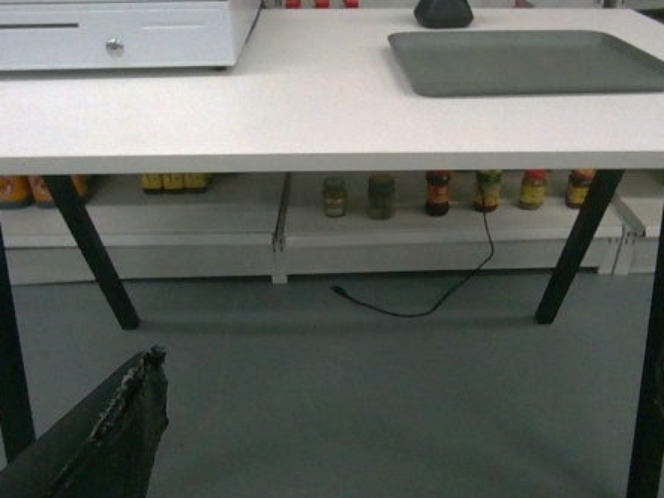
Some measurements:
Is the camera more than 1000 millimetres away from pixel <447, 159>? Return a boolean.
false
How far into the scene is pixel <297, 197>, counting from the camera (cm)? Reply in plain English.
In this image, the depth of pixel <297, 197> is roughly 177.8 centimetres.
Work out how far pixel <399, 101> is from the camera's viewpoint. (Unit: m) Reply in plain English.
From where the picture was taken, pixel <399, 101> is about 0.725 metres away.
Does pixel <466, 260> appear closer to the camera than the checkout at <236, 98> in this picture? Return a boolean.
false
